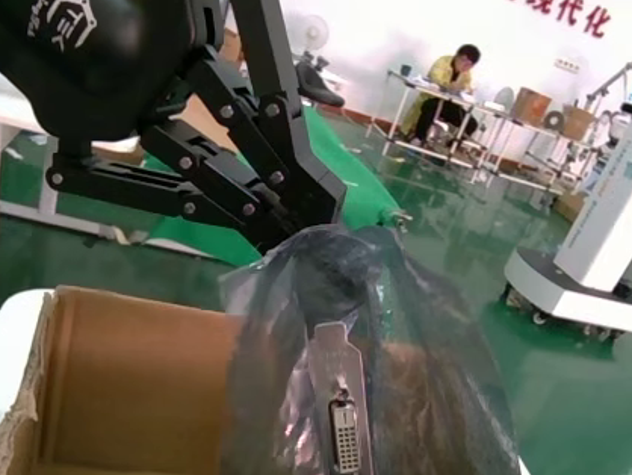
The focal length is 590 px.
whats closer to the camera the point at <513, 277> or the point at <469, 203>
the point at <513, 277>
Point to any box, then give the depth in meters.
<97, 424>, 0.45 m
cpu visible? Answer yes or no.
no
